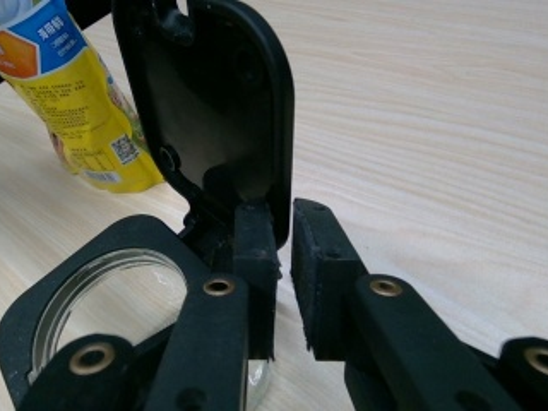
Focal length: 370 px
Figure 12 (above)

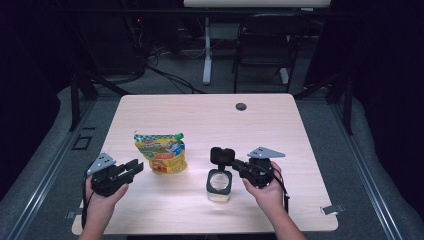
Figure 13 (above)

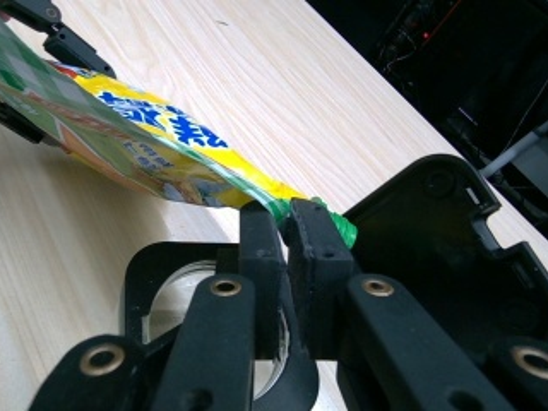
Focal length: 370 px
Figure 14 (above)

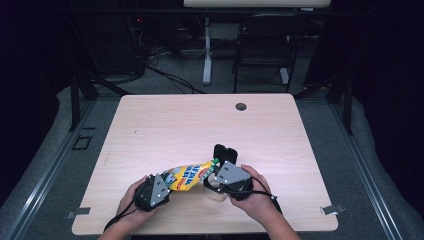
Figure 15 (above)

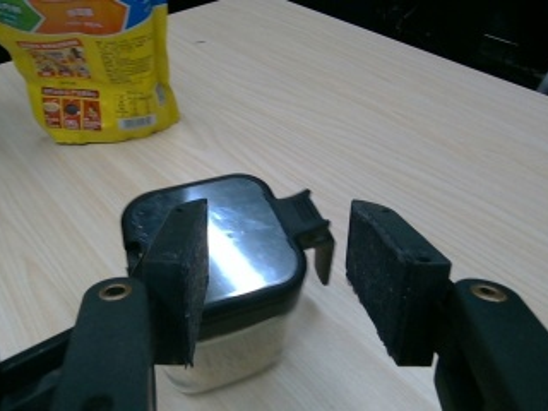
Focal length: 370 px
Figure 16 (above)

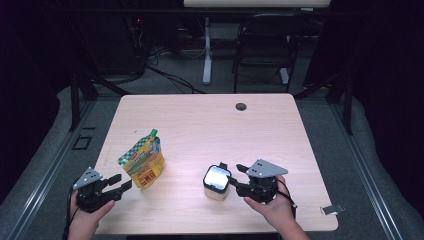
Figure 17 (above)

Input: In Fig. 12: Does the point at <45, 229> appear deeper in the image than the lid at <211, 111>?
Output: Yes
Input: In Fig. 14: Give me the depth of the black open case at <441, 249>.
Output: ~5.1 inches
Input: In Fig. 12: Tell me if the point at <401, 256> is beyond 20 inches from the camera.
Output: No
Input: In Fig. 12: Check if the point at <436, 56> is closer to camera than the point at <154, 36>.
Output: No
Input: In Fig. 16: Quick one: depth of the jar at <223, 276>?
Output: ~6.0 inches
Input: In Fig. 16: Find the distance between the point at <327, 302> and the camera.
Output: ~9.6 inches
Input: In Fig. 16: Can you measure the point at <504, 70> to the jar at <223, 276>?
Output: ~78.6 inches
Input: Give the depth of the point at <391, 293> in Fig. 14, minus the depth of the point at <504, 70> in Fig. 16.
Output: -65.4 inches
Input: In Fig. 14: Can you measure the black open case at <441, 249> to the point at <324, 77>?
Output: ~15.5 inches
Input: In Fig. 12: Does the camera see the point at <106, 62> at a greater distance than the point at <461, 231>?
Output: Yes
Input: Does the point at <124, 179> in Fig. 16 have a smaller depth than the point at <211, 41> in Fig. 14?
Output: Yes
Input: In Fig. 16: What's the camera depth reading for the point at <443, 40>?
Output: ~65.7 inches
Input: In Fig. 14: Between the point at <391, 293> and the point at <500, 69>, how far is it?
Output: ~76.2 inches
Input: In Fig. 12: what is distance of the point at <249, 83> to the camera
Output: ~3.2 inches
